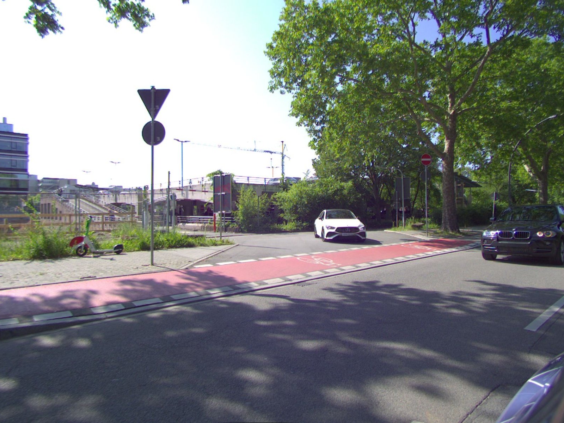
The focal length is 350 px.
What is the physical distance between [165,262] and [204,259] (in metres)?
1.07

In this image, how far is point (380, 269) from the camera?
31.4 feet

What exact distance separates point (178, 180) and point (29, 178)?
60.5 meters

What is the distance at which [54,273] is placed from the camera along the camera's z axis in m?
7.01

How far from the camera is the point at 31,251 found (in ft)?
29.8

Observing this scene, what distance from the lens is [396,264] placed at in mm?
10281

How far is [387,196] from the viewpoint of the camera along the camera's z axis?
141 feet

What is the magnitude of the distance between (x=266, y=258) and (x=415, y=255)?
17.4 ft

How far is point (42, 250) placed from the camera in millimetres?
9354

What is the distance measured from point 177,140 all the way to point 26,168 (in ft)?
201

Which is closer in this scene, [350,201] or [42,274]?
[42,274]

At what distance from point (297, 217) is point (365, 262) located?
17.7 metres

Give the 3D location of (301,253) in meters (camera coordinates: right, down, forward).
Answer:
(0.60, 1.28, 11.04)

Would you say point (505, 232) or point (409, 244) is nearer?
point (505, 232)

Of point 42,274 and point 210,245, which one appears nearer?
point 42,274

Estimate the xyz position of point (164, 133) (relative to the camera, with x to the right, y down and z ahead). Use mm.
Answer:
(-2859, -1831, 8330)

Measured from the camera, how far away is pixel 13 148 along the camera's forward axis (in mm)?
70890

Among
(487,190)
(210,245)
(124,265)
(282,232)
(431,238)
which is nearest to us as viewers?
(124,265)

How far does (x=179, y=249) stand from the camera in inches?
449

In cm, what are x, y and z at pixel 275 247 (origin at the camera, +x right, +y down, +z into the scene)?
(-23, 124, 1257)

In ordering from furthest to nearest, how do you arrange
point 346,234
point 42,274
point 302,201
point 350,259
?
point 302,201 > point 346,234 > point 350,259 > point 42,274

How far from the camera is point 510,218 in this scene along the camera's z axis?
12.8 m

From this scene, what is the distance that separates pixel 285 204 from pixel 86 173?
4331cm
